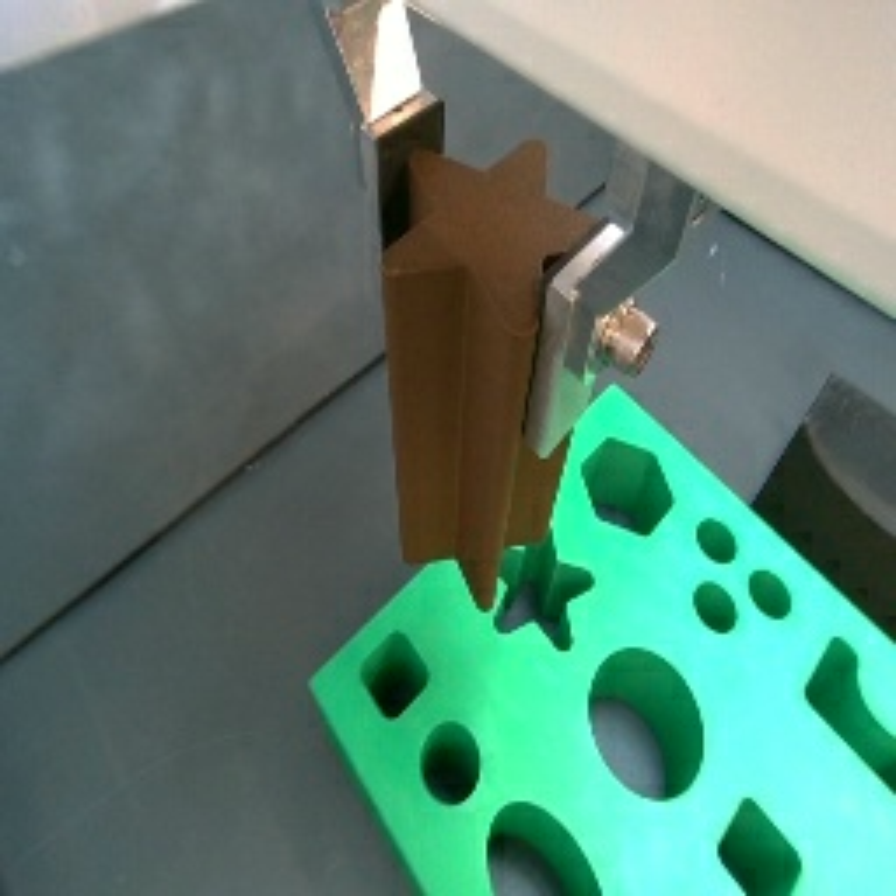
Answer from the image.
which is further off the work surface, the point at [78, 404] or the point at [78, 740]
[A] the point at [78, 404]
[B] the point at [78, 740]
A
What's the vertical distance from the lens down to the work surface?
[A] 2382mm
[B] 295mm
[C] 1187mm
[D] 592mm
B
